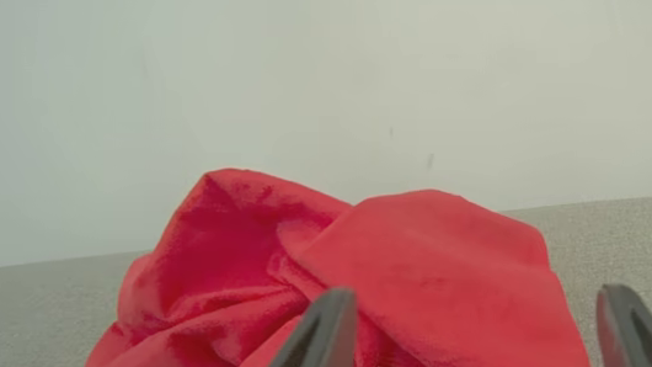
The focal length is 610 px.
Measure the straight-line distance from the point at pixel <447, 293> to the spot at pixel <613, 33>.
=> Approx. 442 millimetres.
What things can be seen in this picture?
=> A crumpled piece of fabric, a speckled surface, a plain pale backdrop and two gripper fingers are in view.
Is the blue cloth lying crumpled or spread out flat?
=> The cloth is red rather than blue, and it is lying crumpled.
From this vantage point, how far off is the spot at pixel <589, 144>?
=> Approx. 576 millimetres.
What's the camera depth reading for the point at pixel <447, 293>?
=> Approx. 203 millimetres.
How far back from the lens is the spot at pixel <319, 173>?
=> Approx. 679 millimetres.
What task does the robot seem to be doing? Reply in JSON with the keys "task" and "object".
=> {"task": "reaching for or handling a piece of cloth", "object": "red cloth"}
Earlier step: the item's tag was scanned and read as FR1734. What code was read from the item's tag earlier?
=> The tag was read as FR1734.
